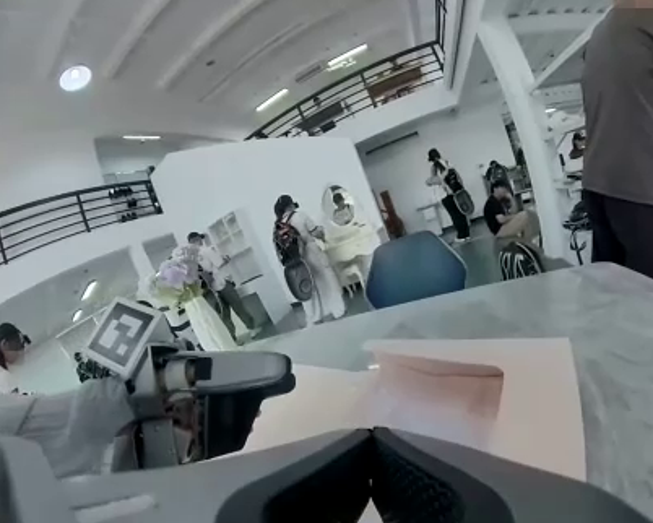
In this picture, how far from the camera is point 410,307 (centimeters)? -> The estimated depth of point 410,307 from the camera is 52.2 cm.
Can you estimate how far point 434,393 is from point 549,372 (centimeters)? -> The distance of point 549,372 from point 434,393 is about 12.8 cm.
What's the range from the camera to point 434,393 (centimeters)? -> Looking through the camera, point 434,393 is about 22.7 cm away.
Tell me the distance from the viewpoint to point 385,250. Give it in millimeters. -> In this image, the depth of point 385,250 is roughly 1110 mm.
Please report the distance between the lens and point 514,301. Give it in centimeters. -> The camera is separated from point 514,301 by 35.1 cm.
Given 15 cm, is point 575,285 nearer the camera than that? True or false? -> false
